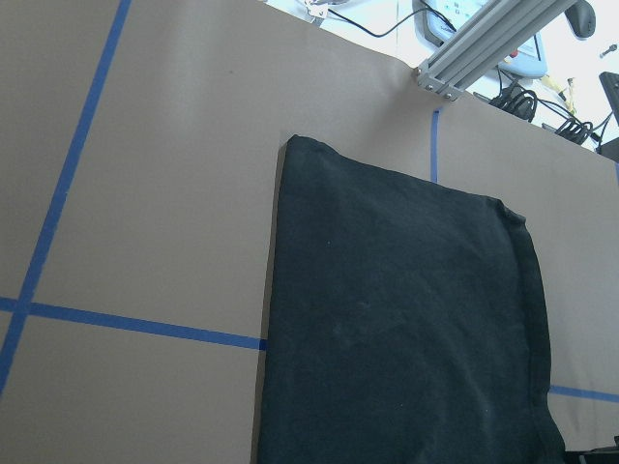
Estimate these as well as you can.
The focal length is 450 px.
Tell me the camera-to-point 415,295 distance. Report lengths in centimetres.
50.3 cm.

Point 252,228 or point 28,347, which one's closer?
Point 28,347.

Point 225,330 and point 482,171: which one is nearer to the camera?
Point 225,330.

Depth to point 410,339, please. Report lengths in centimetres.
48.3 cm.

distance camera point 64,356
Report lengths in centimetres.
34.7 cm.

